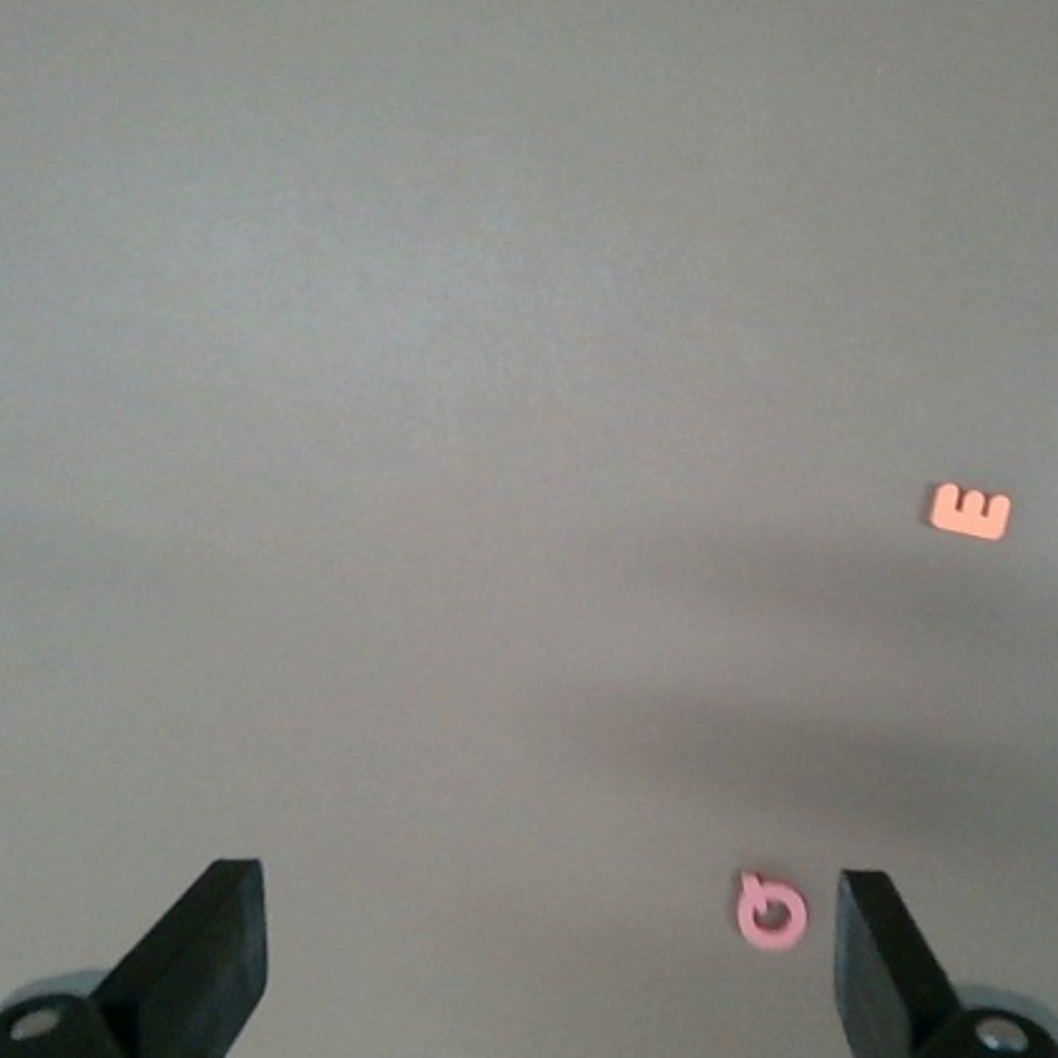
The estimated width of the small pink letter at pixel <760, 895> is 1.3 inches.
Measured from the camera, the small pink letter at pixel <760, 895> is 18.3 inches away.
